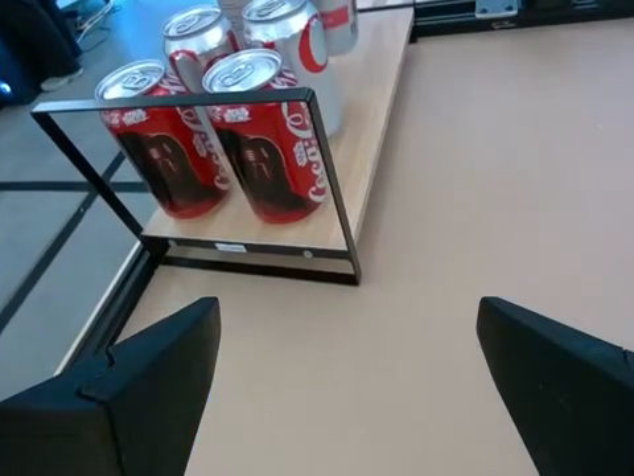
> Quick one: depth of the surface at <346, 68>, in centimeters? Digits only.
47.2
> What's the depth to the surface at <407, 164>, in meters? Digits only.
0.421
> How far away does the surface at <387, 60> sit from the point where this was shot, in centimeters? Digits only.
46.5
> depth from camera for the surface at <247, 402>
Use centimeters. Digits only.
30.7
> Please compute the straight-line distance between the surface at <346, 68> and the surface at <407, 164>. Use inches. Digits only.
5.4
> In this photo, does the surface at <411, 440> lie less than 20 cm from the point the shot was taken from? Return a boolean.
False
